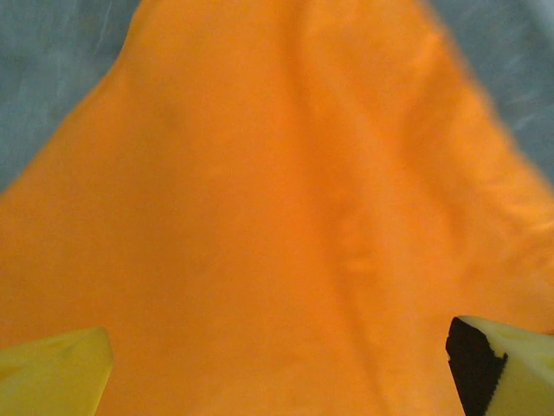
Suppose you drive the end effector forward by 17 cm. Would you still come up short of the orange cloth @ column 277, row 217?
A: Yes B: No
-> B
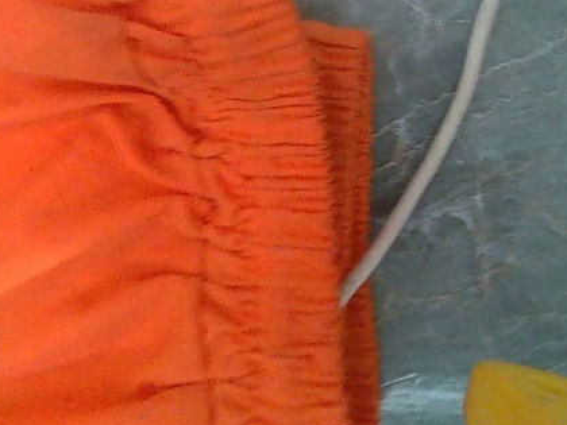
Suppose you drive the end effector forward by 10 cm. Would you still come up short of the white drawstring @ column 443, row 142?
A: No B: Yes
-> A
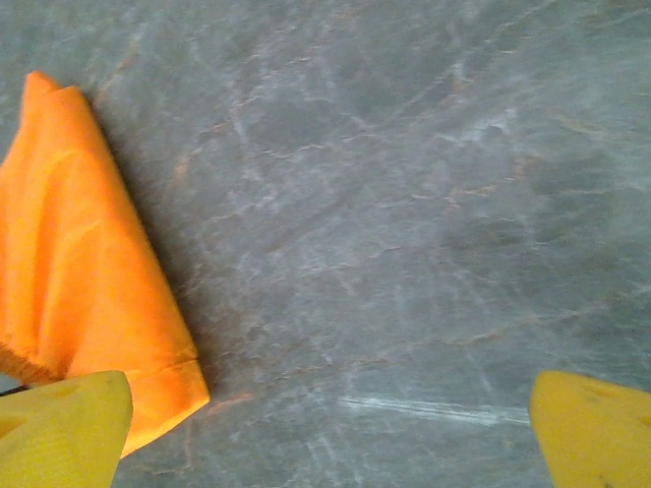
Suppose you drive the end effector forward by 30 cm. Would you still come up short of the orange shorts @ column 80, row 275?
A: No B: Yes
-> A
